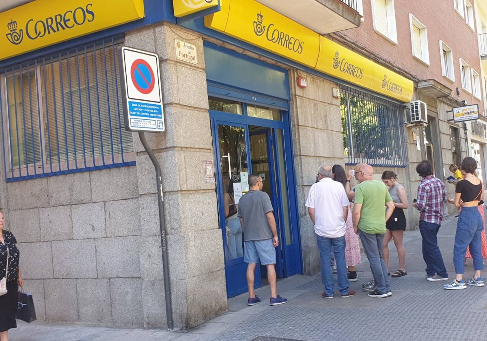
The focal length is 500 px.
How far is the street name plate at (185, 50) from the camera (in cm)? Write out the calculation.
Opposite edges: (175, 39), (197, 64)
True size ≈ 40.3 cm
Size in the image = √((197 − 175)² + (64 − 39)²) = 33 px
Distance from the camera = focal length × true size ÷ size in the image = 500 × 40.3 ÷ 33 = 610.6 cm
